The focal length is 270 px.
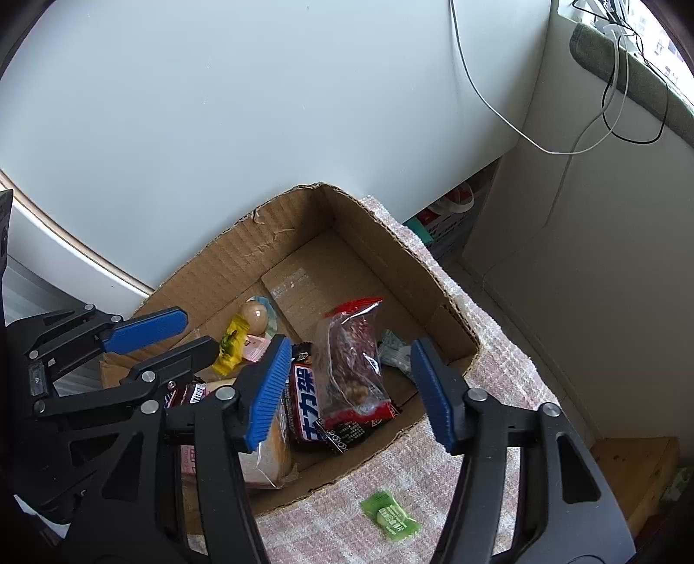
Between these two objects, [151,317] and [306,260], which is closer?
[151,317]

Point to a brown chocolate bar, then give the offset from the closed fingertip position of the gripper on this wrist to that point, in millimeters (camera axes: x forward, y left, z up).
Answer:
[308,408], offset (29, 27, -51)

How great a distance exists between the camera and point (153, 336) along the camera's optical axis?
12.4 centimetres

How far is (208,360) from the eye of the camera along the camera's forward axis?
0.421ft

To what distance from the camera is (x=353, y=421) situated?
0.145 metres

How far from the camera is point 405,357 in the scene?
17.8 cm

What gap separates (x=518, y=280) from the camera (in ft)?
2.121

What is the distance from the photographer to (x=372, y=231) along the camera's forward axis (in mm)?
180

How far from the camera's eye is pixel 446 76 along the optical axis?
20.3 centimetres

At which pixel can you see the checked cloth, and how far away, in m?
[499, 368], 0.171 m

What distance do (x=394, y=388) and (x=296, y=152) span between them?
0.191 m

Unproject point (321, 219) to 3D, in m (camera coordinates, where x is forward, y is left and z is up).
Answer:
(0.224, 0.023, 0.047)

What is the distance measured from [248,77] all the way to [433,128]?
8.40 inches

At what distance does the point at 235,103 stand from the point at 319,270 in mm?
145

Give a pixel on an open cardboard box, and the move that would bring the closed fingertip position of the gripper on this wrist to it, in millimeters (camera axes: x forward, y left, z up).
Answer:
(390, 243), offset (36, -25, 56)

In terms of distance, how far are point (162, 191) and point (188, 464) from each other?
18.9 cm

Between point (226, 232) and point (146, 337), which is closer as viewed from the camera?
point (146, 337)

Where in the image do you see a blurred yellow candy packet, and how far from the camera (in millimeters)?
(230, 342), 180 millimeters

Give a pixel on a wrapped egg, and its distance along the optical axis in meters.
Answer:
[253, 316], 0.200 meters

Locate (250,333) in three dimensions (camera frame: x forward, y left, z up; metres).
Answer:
(0.199, 0.078, -0.047)

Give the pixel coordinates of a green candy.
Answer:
(390, 516)

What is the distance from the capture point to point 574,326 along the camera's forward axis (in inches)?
19.96

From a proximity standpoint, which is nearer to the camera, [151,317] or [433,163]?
[151,317]
